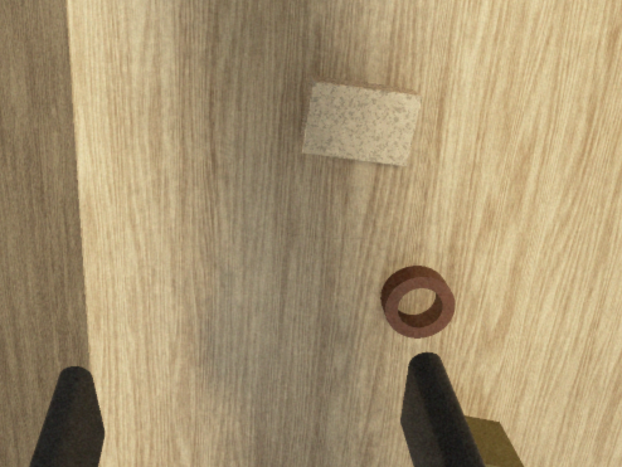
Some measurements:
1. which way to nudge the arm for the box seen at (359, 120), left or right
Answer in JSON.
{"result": "right"}
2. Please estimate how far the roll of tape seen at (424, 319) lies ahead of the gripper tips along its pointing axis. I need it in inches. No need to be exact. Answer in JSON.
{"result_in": 10}
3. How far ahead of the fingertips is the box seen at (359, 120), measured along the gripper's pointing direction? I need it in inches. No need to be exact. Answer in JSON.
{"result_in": 10}
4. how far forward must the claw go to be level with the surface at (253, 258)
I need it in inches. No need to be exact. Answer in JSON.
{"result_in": 11}
